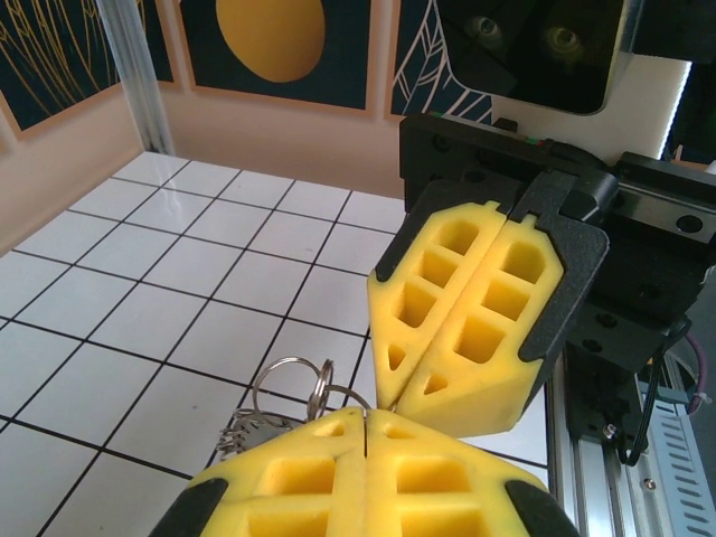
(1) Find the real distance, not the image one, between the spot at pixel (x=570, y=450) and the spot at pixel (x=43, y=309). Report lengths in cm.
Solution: 60.1 centimetres
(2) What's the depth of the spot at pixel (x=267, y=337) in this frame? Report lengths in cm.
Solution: 50.6 centimetres
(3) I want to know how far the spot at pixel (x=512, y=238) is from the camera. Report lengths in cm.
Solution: 11.7 centimetres
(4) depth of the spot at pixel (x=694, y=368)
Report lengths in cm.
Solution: 48.8 centimetres
